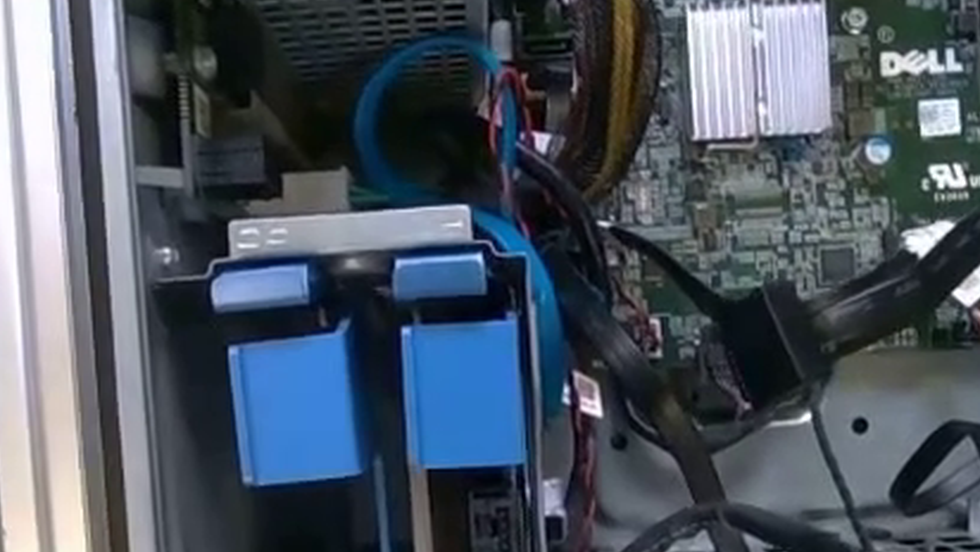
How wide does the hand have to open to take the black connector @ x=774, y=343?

2.6 centimetres

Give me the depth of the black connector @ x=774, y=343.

29.3 centimetres

